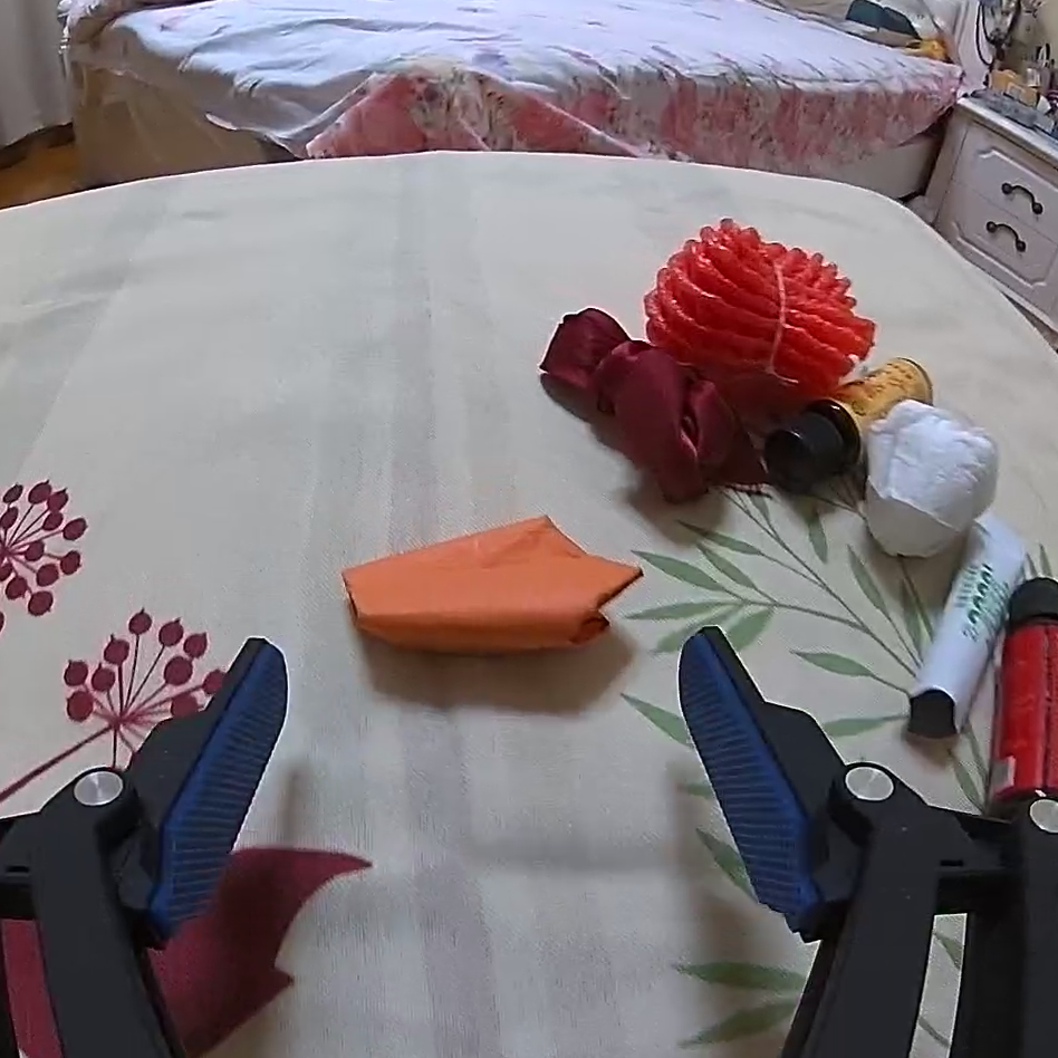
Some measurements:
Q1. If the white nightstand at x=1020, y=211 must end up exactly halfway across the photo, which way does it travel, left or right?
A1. Left.

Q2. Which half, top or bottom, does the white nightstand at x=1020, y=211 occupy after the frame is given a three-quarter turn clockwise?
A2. Top.

